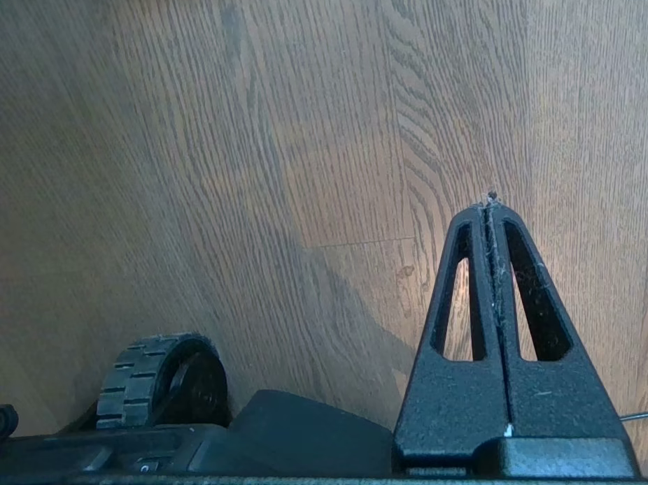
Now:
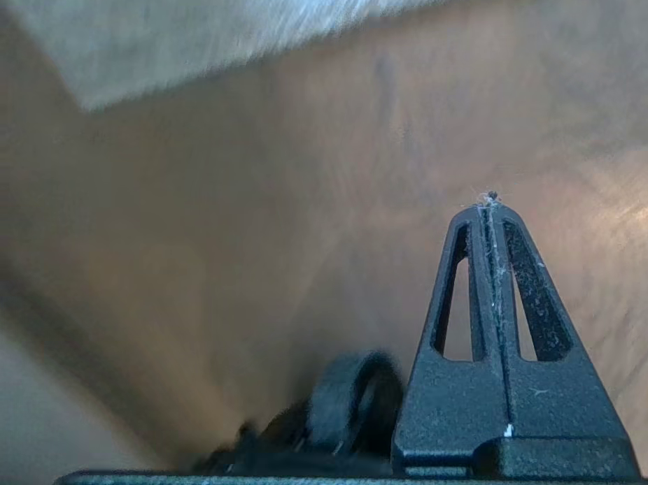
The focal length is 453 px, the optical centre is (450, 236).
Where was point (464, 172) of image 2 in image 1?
[305, 129]
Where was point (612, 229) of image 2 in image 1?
[437, 192]
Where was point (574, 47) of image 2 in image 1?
[407, 20]
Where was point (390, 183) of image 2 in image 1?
[229, 137]
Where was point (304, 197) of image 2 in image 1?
[128, 147]
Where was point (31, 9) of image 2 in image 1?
out of view
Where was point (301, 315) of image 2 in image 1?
[103, 296]
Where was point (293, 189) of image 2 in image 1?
[115, 137]
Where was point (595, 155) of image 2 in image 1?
[423, 120]
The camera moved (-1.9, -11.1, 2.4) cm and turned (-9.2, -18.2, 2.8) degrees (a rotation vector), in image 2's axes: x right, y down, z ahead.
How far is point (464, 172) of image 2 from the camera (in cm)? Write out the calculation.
In image 1: (305, 129)
Lens distortion: small
Without the rotation = (305, 129) rotated by (9.2, 18.2, -2.8) degrees = (444, 60)
Parallax in y = 60 - 172 = -112 px
Pixels from centre = 60 - 236 = -176 px
Depth = (focal length · move down - pixels from centre · move ahead) / parallax = (453 · (-11.1) - (-176) · 2.4) / (-112) = (-5028.3 - (-422.4)) / (-112) = -4605.9 / (-112) = 41.1 cm
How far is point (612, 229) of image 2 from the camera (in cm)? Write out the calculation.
In image 1: (437, 192)
Lens distortion: small
Without the rotation = (437, 192) rotated by (9.2, 18.2, -2.8) degrees = (583, 110)
Parallax in y = 110 - 229 = -119 px
Pixels from centre = 110 - 236 = -126 px
Depth = (focal length · move down - pixels from centre · move ahead) / parallax = (453 · (-11.1) - (-126) · 2.4) / (-119) = (-5028.3 - (-302.4)) / (-119) = -4725.9 / (-119) = 39.7 cm
